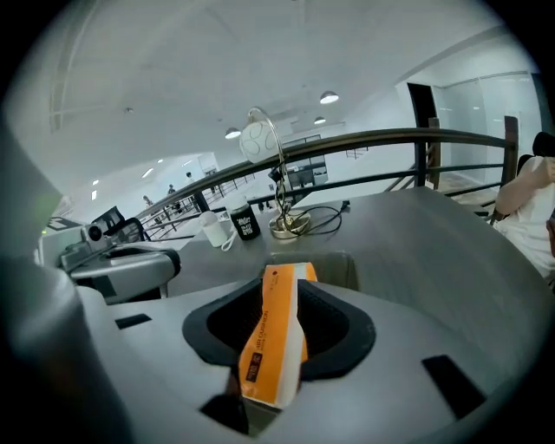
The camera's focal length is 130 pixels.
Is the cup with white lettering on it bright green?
No, it's black.

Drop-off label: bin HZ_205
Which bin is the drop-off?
HZ_205

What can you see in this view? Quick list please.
A gripper with an orange and white packet, a grey table, a lamp with a cable, a white mug, a black cup, railings, another device on the left and people in the background.

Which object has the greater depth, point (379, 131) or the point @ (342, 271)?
point (379, 131)

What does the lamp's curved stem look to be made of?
Shiny metal, by the look of it.

